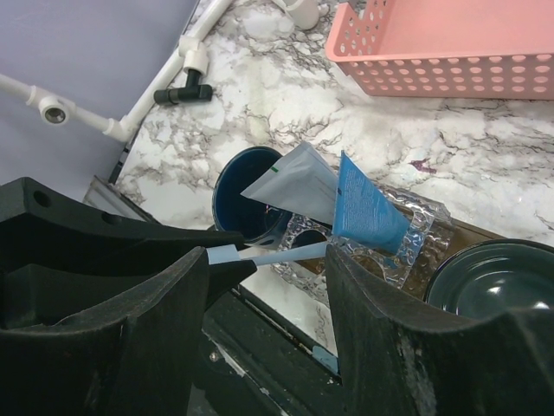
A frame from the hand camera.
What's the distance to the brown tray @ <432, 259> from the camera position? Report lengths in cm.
24.8 cm, roughly.
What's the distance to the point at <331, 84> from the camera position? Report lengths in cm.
42.1 cm, roughly.
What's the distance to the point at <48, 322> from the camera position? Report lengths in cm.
10.8 cm, roughly.
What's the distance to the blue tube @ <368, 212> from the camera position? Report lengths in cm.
19.4 cm, roughly.
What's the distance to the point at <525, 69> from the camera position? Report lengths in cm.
25.4 cm, roughly.
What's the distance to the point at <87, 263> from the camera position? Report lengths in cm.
16.6 cm, roughly.
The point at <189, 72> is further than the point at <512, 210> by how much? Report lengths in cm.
Just about 26.5 cm.
